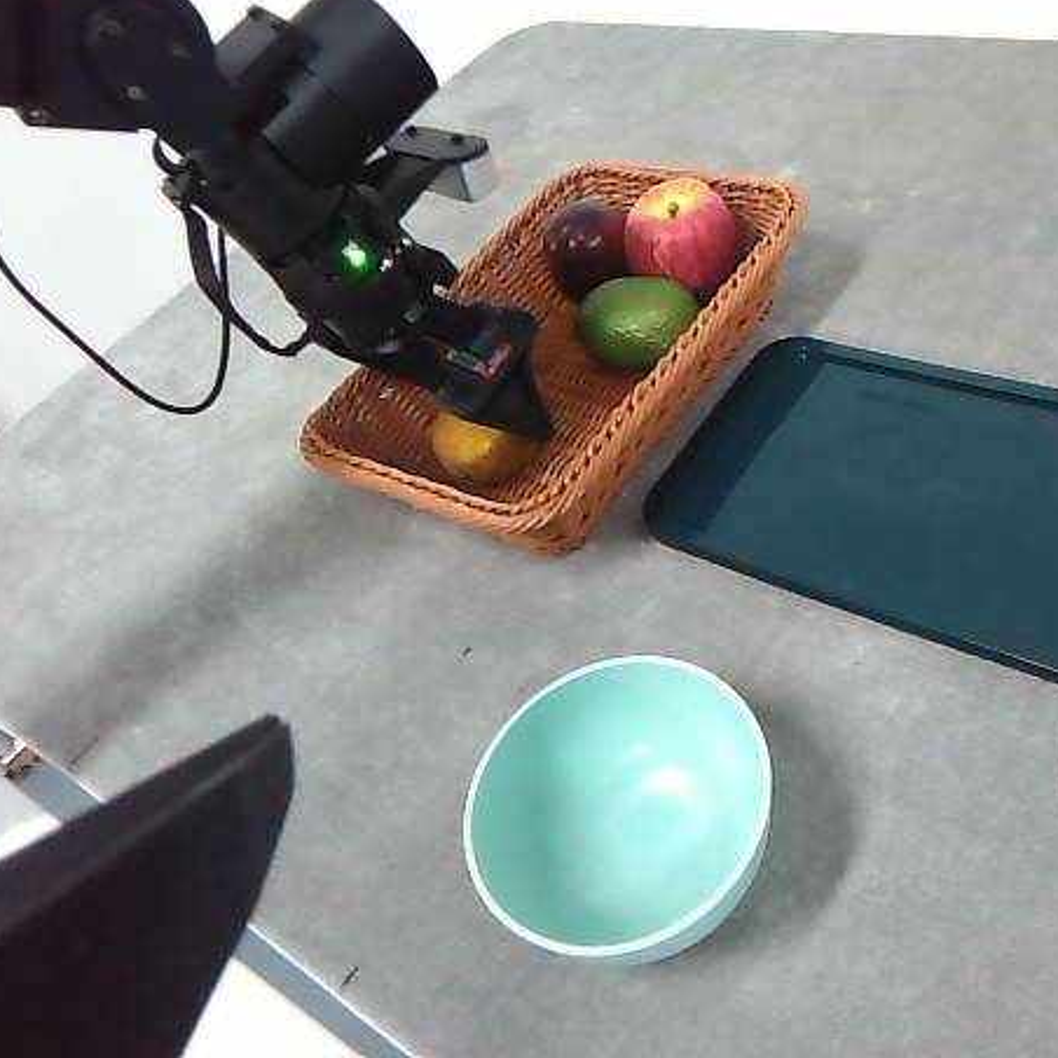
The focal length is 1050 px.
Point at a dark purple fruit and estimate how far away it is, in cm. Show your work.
Location: (586, 242)
Edge pixels: (551, 260), (623, 226)
Apparent span = sqrt((623 - 551)**2 + (260 - 226)**2) = 80 px
True span ~ 5.0 cm
Depth = focal length * true span / apparent span = 1050 * 5.0 / 80 = 65.6 cm
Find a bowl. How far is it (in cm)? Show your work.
Location: (619, 808)
Edge pixels: (616, 658), (616, 963)
Apparent span = 963 - 658 = 305 px
True span ~ 12.0 cm
Depth = focal length * true span / apparent span = 1050 * 12.0 / 305 = 41.3 cm
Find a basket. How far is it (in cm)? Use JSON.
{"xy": [593, 462], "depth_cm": 51.8}
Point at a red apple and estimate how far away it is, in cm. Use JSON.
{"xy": [682, 230], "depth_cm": 60.9}
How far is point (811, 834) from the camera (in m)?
0.43
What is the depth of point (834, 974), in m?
0.39
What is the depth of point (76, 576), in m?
0.65
